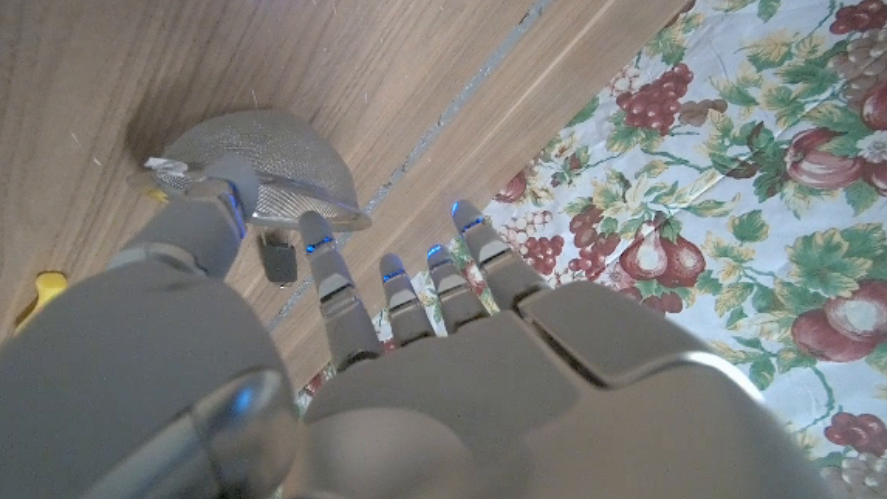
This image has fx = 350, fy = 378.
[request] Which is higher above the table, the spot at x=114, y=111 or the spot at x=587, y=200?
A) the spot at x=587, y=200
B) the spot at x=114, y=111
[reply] A
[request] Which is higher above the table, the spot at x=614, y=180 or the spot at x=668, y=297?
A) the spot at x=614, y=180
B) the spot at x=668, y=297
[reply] B
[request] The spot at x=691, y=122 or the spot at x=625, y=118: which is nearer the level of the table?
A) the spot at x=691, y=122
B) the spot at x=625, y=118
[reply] B
